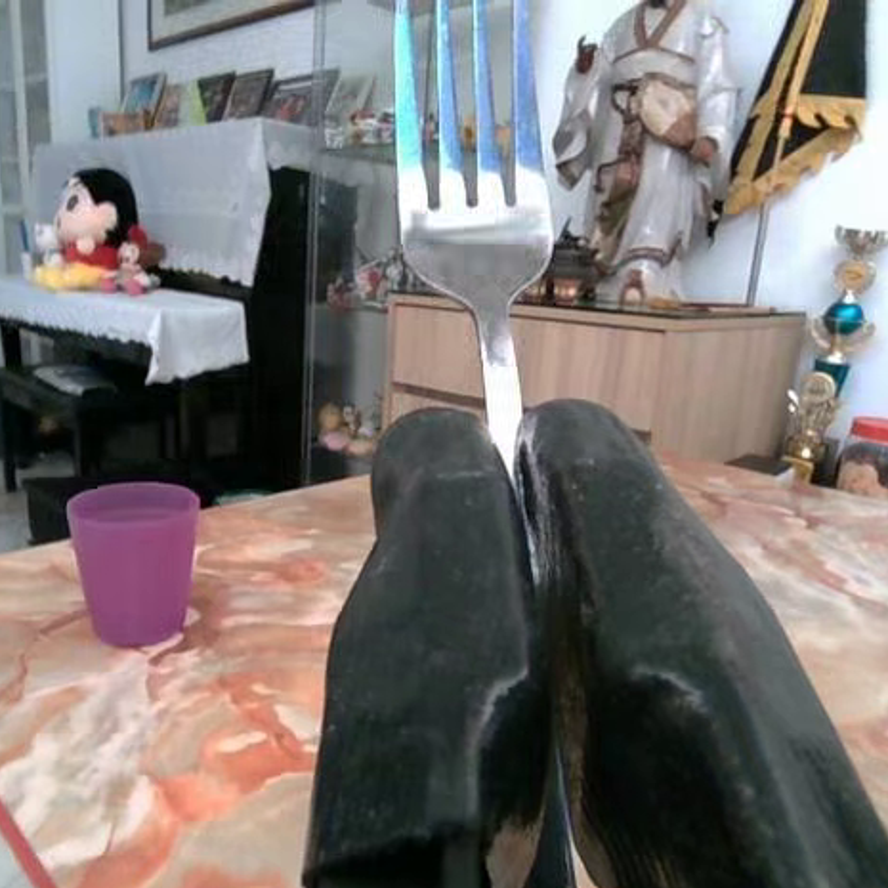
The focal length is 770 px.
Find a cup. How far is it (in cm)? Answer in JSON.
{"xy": [132, 529], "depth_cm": 43.1}
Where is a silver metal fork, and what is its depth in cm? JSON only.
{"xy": [482, 253], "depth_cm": 11.6}
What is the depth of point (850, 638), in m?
0.557
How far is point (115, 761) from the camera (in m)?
0.357
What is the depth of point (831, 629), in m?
0.567
